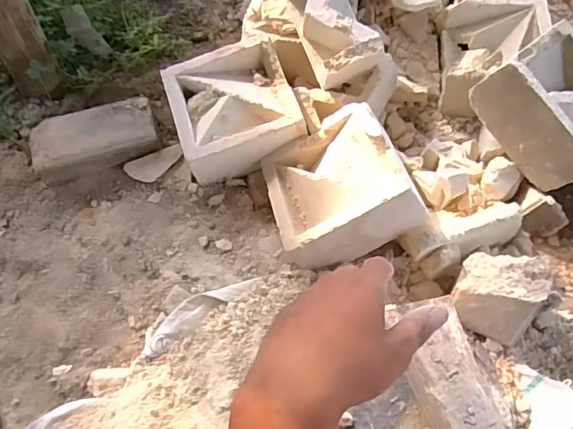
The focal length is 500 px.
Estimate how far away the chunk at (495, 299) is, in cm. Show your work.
Edges: (451, 293), (550, 293)
Physical size ≈ 14.1 cm
Apparent size = 550 - 451 = 99 px
Distance = focal length * physical size / apparent size = 500 * 14.1 / 99 = 71.2 cm
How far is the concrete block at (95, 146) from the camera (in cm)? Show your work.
Edges: (31, 159), (155, 119)
Physical size ≈ 23.2 cm
Apparent size = sqrt((155 - 31)^2 + (159 - 119)^2) = 130 px
Distance = focal length * physical size / apparent size = 500 * 23.2 / 130 = 89.2 cm
